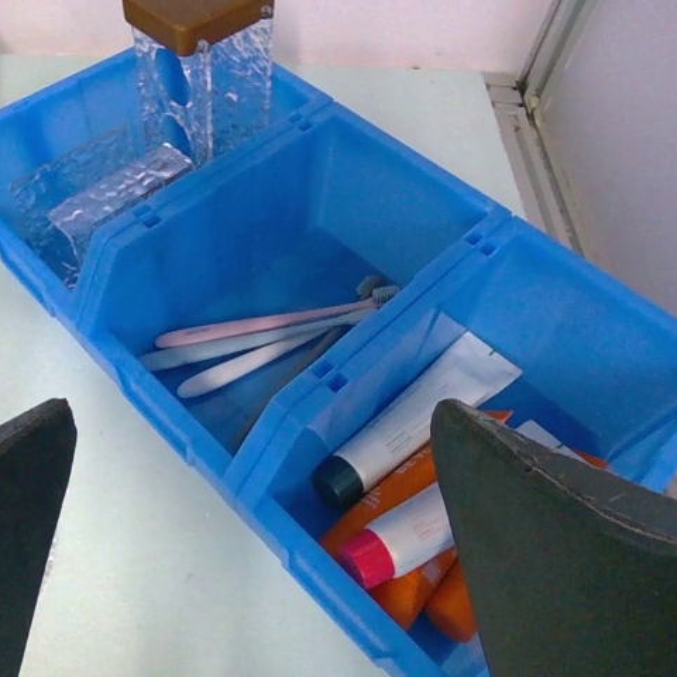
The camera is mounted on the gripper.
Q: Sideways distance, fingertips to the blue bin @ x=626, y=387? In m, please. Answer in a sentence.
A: The arm's lateral step to align the jaws with the blue bin @ x=626, y=387 is 0.232 metres to the right.
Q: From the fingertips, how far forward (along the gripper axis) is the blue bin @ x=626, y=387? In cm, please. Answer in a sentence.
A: Projected onto the approach axis, the distance from the fingertips to the blue bin @ x=626, y=387 comes to 13.3 centimetres.
